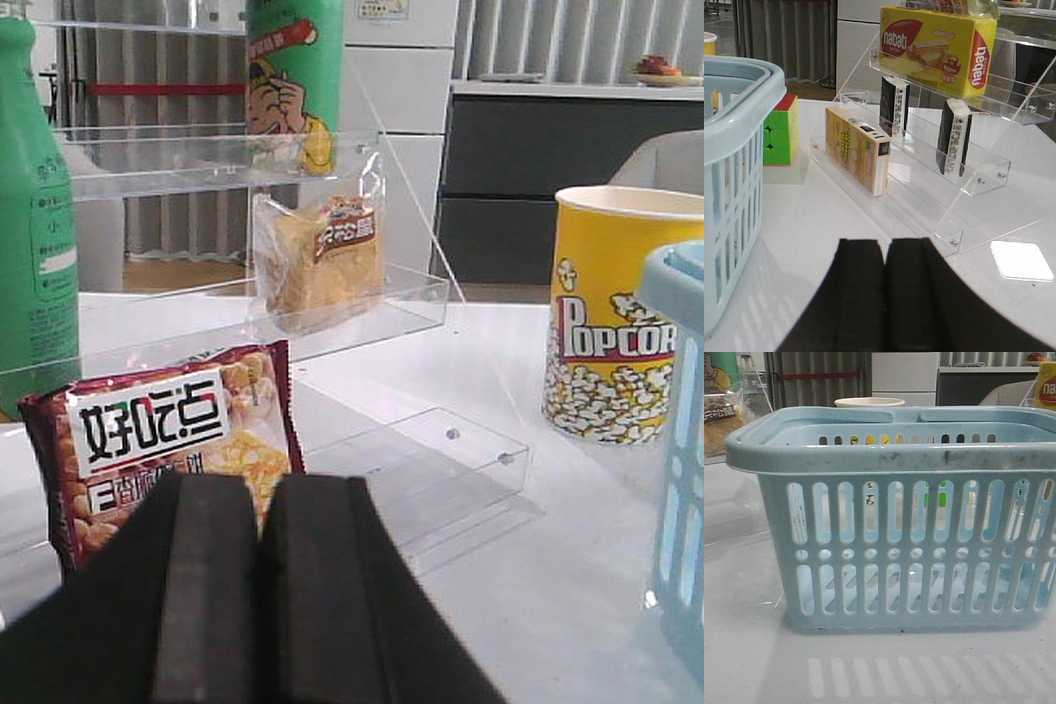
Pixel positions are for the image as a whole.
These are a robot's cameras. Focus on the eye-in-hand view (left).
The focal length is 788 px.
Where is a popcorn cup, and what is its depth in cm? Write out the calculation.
Pixel: (625, 316)
Endpoints: (630, 443), (648, 189)
Apparent span = √((648 − 630)² + (443 − 189)²) = 255 px
True span ≈ 19.4 cm
Depth = focal length × true span ÷ apparent span = 788 × 19.4 ÷ 255 = 59.9 cm
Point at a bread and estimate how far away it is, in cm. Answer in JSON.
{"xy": [313, 255], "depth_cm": 47.7}
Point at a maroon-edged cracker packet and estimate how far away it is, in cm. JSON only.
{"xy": [176, 444], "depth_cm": 37.1}
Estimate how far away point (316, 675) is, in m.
0.07
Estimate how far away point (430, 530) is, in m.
0.48
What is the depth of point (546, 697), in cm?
35.9
